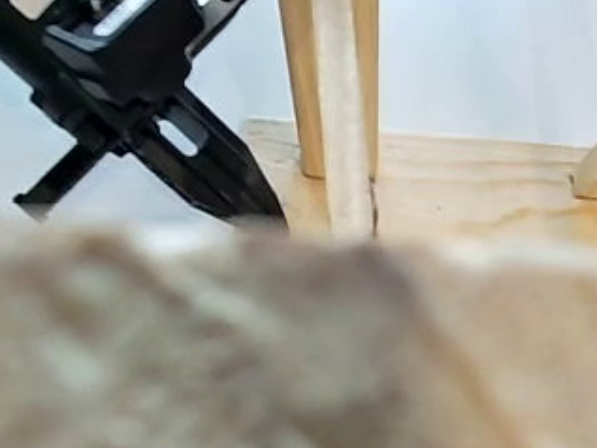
Give the depth of the spot at pixel (x=526, y=160) relative to the camera.

29.9 cm

From where this photo was taken, how far away is the spot at pixel (x=343, y=377)?

10.5 cm

the depth at the spot at pixel (x=290, y=347)?

10.8 cm

Estimate the distance between the camera and the spot at pixel (x=142, y=147).

22.9 cm

